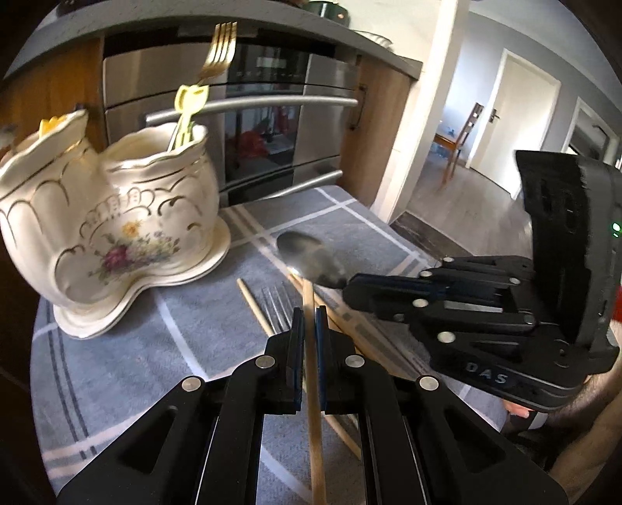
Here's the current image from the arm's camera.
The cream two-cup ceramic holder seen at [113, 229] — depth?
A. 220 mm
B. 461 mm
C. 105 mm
C. 105 mm
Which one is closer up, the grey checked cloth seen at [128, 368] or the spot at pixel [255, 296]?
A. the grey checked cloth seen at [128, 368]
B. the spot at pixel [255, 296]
A. the grey checked cloth seen at [128, 368]
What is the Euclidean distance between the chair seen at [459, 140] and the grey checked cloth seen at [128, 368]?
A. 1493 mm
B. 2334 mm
B. 2334 mm
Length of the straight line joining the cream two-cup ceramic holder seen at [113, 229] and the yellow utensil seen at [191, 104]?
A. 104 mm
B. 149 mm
A. 104 mm
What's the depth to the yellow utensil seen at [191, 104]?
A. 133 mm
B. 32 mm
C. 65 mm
A. 133 mm
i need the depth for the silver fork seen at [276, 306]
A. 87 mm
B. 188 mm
B. 188 mm
